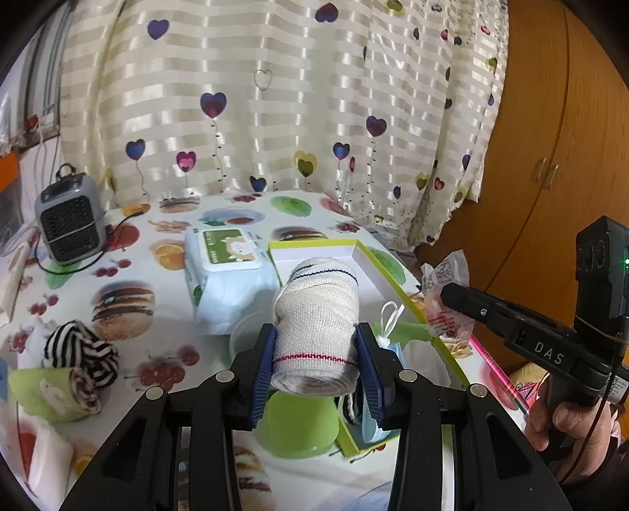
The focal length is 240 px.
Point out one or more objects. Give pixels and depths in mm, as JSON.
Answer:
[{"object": "white rolled gauze bandage", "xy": [315, 315], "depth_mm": 109}]

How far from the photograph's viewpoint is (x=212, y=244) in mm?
252

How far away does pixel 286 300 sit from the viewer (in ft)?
0.39

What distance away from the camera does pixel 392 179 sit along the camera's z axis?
2.412ft

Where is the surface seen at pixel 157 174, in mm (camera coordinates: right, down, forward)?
(-342, -201, 420)

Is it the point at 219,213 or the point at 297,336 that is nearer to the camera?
the point at 297,336

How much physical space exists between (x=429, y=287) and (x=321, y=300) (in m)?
0.11

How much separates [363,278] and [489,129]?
0.83 m

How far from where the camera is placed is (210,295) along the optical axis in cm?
20.9

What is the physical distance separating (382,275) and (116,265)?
0.40 meters

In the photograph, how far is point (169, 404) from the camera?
62 millimetres

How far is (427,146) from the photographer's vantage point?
27.77 inches

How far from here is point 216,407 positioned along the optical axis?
2.37 inches

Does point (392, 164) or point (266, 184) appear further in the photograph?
point (392, 164)

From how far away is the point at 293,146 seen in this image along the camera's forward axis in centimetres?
57.0

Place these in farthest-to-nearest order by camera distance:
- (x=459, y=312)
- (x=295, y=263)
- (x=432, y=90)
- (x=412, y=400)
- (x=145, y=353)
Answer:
1. (x=432, y=90)
2. (x=295, y=263)
3. (x=145, y=353)
4. (x=459, y=312)
5. (x=412, y=400)

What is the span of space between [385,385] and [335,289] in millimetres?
58

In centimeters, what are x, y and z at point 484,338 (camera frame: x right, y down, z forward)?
(73.4, 30.8, 82.0)
